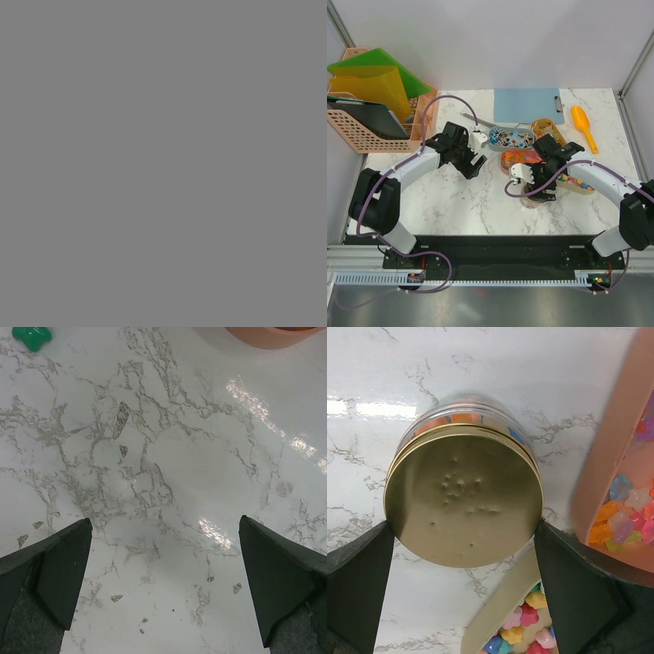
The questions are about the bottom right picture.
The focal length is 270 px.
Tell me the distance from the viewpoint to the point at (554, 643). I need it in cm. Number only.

28.4

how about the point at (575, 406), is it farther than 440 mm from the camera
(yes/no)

no

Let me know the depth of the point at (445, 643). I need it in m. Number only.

0.300

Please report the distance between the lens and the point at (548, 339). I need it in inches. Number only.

6.9

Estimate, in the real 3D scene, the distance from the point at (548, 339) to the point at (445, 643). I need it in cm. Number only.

31.3

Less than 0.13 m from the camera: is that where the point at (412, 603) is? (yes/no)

no

